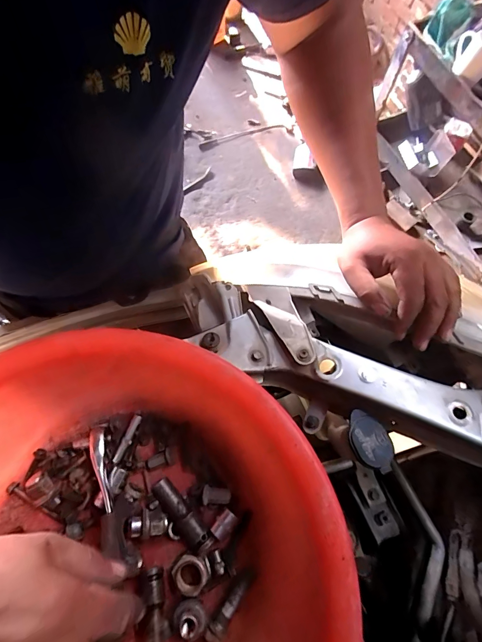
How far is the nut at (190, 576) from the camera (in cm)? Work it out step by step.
Edges: (190, 553), (190, 597)
Real size ≈ 4.1 cm
Size in the image = 597 - 553 = 44 px
Focal length ≈ 350 px
Depth = focal length · real size / size in the image = 350 · 4.1 / 44 = 32.6 cm
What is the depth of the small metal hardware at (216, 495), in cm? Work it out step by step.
Edges: (201, 495), (231, 495)
Real size ≈ 3.0 cm
Size in the image = 231 - 201 = 30 px
Depth = focal length · real size / size in the image = 350 · 3.0 / 30 = 35.0 cm
